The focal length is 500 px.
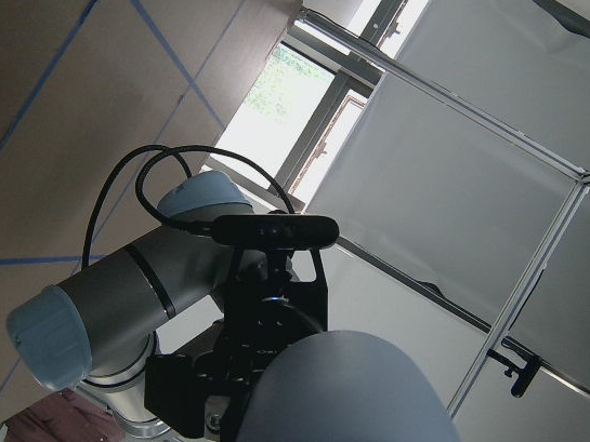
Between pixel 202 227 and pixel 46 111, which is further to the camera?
pixel 46 111

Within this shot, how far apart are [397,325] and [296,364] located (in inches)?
98.72

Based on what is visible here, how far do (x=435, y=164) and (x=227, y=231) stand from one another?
7.966 ft

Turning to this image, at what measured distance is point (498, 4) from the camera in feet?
8.779

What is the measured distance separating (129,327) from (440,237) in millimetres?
2383

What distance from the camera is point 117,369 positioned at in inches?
17.67

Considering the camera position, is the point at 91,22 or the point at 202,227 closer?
the point at 202,227

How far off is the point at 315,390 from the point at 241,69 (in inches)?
45.61

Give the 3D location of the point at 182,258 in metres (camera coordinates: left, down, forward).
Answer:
(0.096, 0.033, 0.434)

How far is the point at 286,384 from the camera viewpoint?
156mm

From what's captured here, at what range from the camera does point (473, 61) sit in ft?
8.798

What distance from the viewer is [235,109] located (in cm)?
135.2

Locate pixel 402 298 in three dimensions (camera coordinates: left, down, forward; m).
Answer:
(-0.551, 0.401, 2.569)

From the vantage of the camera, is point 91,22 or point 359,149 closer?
point 91,22

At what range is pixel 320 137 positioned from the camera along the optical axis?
9.327ft

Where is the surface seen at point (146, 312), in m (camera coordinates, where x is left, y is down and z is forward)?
(0.121, 0.075, 0.414)

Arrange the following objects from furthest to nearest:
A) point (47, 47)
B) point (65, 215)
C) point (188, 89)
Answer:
1. point (188, 89)
2. point (65, 215)
3. point (47, 47)

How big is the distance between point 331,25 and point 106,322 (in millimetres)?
1170

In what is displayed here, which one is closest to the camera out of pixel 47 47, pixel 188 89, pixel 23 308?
pixel 23 308

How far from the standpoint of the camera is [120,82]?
2.428 feet

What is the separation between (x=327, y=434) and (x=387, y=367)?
4.5cm

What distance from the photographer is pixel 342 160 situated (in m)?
2.655

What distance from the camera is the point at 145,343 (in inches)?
18.14
